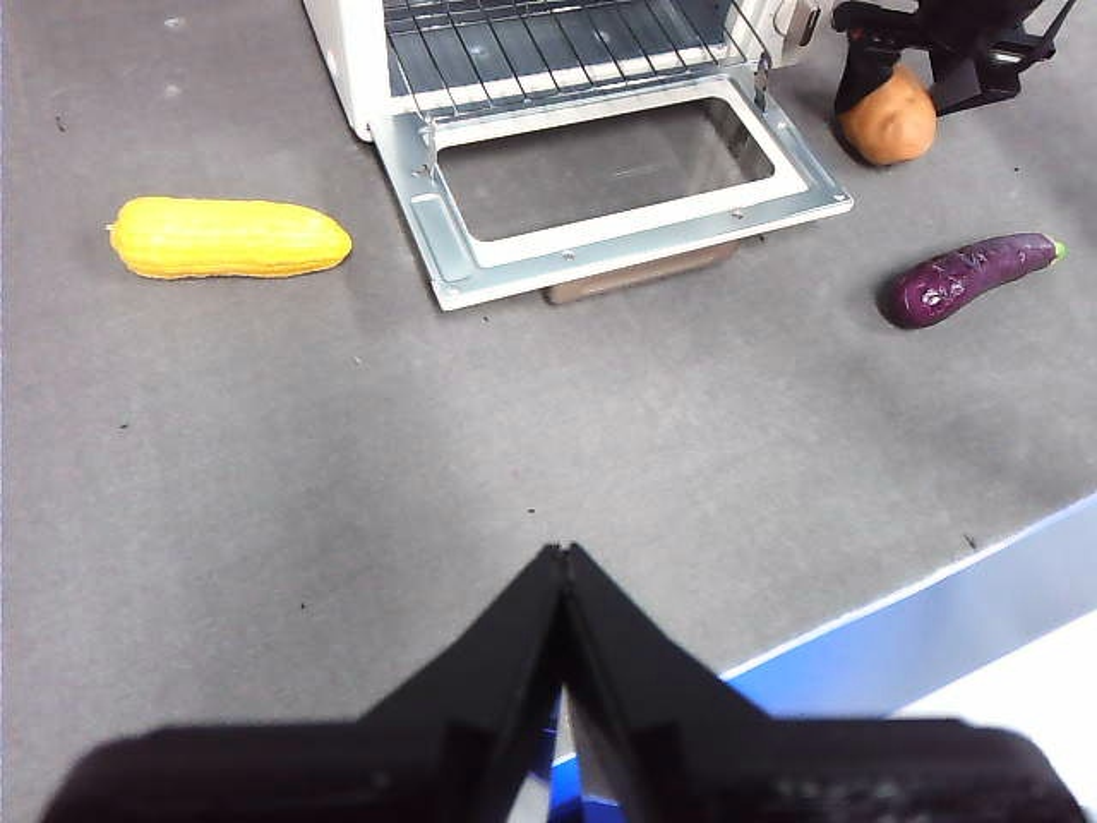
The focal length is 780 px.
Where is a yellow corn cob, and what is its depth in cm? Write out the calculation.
Pixel: (165, 239)
Edges: (229, 201), (229, 273)
Size in the image = 273 - 201 = 72 px
Physical size ≈ 4.3 cm
Distance = focal length · physical size / size in the image = 780 · 4.3 / 72 = 46.6 cm
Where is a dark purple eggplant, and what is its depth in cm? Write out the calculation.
Pixel: (943, 283)
Edges: (959, 249), (982, 293)
Size in the image = √((982 - 959)² + (293 - 249)²) = 50 px
Physical size ≈ 3.4 cm
Distance = focal length · physical size / size in the image = 780 · 3.4 / 50 = 53.0 cm
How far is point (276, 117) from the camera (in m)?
0.56
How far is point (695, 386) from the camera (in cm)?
50.2
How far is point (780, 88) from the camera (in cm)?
64.3
